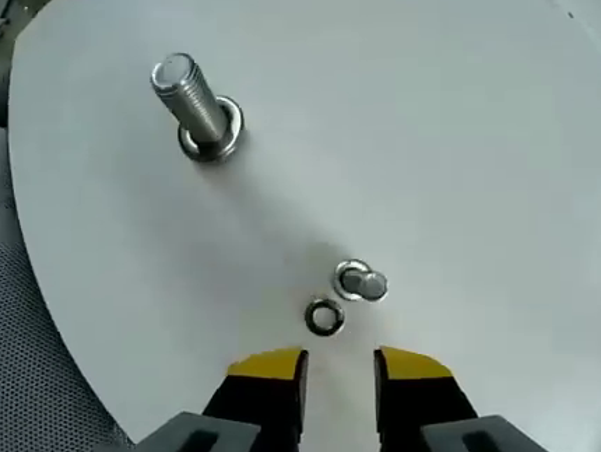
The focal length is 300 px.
<question>Please report the distance between the lens and point [136, 76].
[A] 0.106 metres [B] 0.173 metres [C] 0.065 metres</question>
<answer>B</answer>
<question>Can you tell if point [199, 157] is more than 0.09 metres away from the camera?
[A] Yes [B] No</question>
<answer>A</answer>
<question>How far is point [105, 301] from where the picture was taken?
[A] 0.300 metres [B] 0.151 metres [C] 1.190 metres [D] 0.597 metres</question>
<answer>B</answer>
<question>How much distance separates the camera from point [331, 95]?
[A] 0.301 metres [B] 0.164 metres</question>
<answer>B</answer>
<question>Is point [467, 388] less than 0.1 metres out from the lens?
[A] No [B] Yes</question>
<answer>A</answer>
<question>Tell me how far it is between point [199, 157] and point [467, 388].
[A] 0.201 metres [B] 0.127 metres</question>
<answer>A</answer>
<question>Checking: how far is point [583, 260] from my camera right now?
[A] 0.274 metres [B] 0.529 metres [C] 0.141 metres</question>
<answer>C</answer>
<question>What is the depth value of point [133, 407]?
[A] 0.206 metres [B] 0.302 metres [C] 0.444 metres [D] 0.140 metres</question>
<answer>D</answer>
